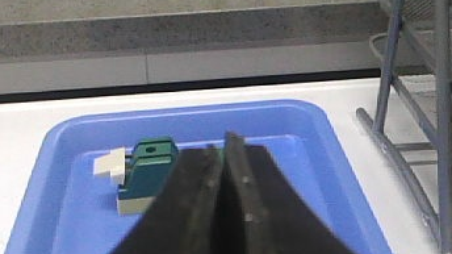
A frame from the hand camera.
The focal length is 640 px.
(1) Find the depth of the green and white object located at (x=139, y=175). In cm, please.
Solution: Approx. 51.4 centimetres.
